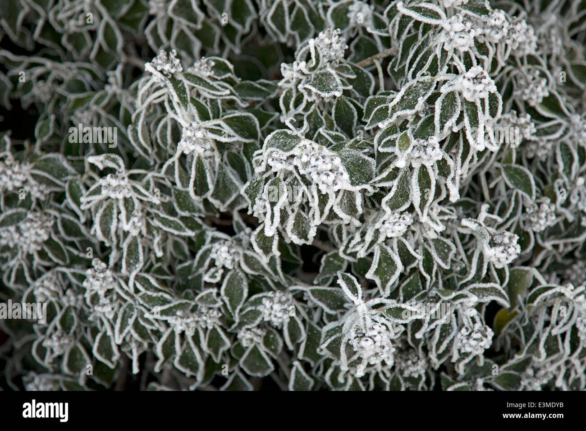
Measure how far the thin twig at (377, 57) and the green leaf at (519, 179) are from each other. (in centimeters)
~20.4 cm

In this image, is the green leaf at (519, 179) over 46 cm away from the camera?
yep

is the thin twig at (377, 57) closer than 65 cm to the camera
nope

depth of the spot at pixel (400, 348)
(in centimeters)
~84.4 cm

How far back from the lens is the spot at pixel (40, 288)? (in centimeters)
~87.4 cm

If you measured straight from the spot at pixel (40, 288) to the spot at pixel (119, 315) with a ruler, what would you get? (in centimeters)
~11.2 cm

Calculate the distance from the spot at pixel (400, 348) to the spot at pixel (477, 286). (in centimeters)
~11.9 cm

